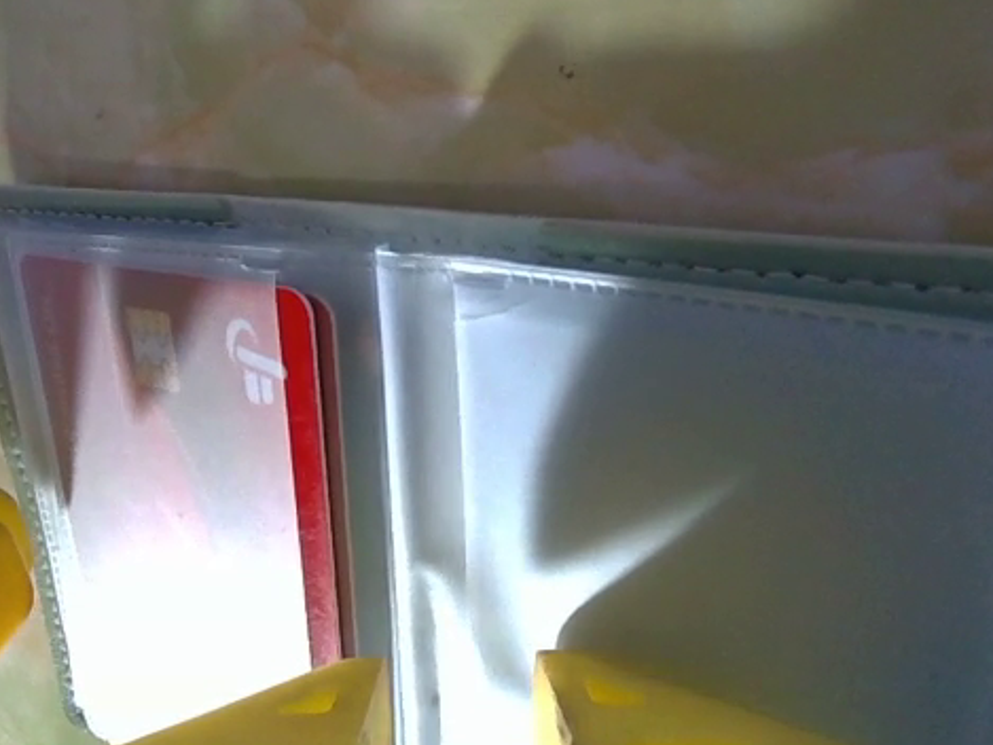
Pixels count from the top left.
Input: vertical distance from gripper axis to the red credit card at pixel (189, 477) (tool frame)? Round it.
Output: 0.01 meters up
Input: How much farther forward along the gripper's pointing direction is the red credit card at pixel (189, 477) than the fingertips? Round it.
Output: about 0.03 meters
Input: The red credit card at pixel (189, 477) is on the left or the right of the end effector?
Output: left
